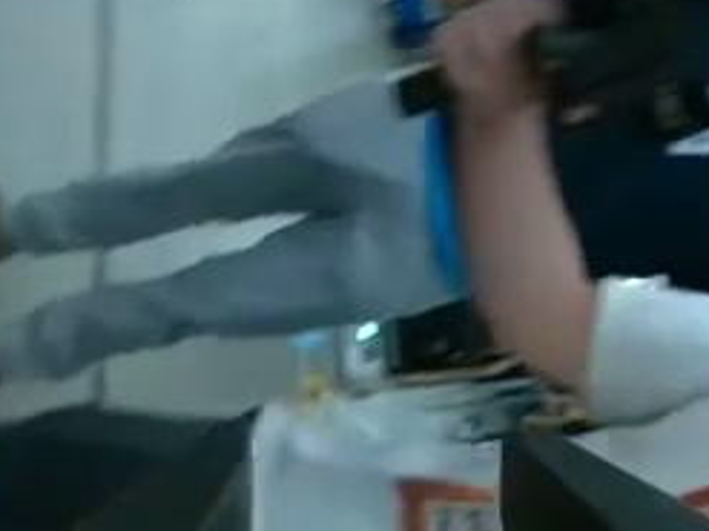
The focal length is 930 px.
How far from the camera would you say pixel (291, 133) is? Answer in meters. Along the camera's viewing axis, pixel (291, 133) is 1.51 meters out.
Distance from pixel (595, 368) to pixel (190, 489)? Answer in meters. The straight-line distance between pixel (190, 489) and pixel (595, 368) is 0.74 meters.
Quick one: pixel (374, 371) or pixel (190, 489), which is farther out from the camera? Comparing how far pixel (190, 489) and pixel (374, 371) are from the camera, the farther is pixel (374, 371).
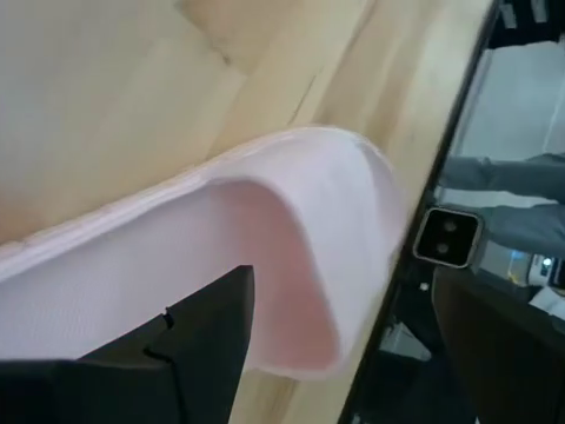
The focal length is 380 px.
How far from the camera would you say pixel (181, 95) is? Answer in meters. Along the camera's viewing axis, pixel (181, 95) is 0.16 meters out.
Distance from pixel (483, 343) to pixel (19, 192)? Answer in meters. The straight-line distance between pixel (19, 192) and pixel (483, 343) is 0.14 meters.
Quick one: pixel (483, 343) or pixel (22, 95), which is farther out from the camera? Comparing how far pixel (22, 95) and pixel (483, 343) are from the camera, the farther is pixel (22, 95).
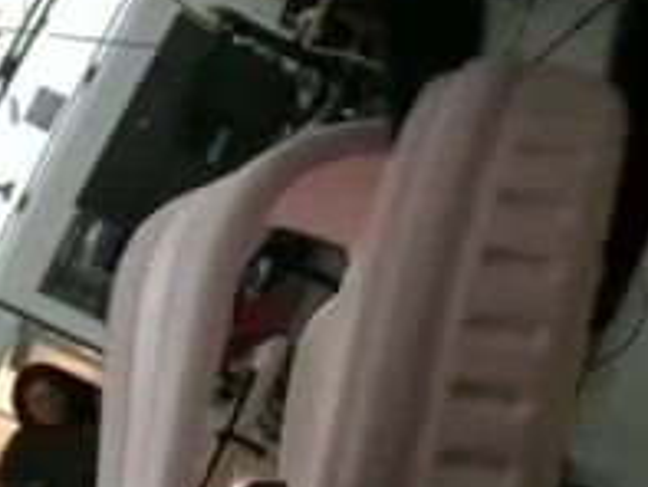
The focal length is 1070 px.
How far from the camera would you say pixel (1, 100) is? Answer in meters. Along the camera's viewing axis, pixel (1, 100) is 5.05 meters out.
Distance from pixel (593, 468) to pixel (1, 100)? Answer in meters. The straight-line distance between pixel (1, 100) and pixel (593, 468) is 3.44 meters.
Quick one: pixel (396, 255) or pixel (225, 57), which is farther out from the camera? Comparing how far pixel (225, 57) and pixel (396, 255) are from the camera, the farther is pixel (225, 57).
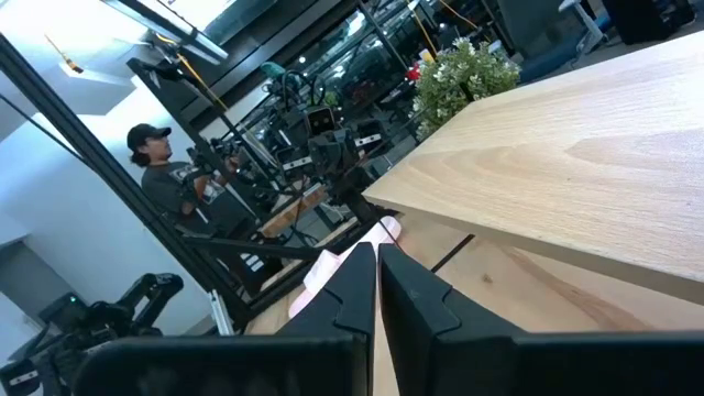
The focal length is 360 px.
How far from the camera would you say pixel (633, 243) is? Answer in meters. Along the camera's viewing axis, pixel (633, 243) is 0.13 meters out.
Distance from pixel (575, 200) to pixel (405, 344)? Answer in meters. The straight-line distance between pixel (405, 344) and pixel (575, 200) is 0.14 meters.
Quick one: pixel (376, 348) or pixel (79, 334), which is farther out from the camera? Comparing how far pixel (79, 334) and pixel (376, 348) are from the camera, the farther is pixel (79, 334).
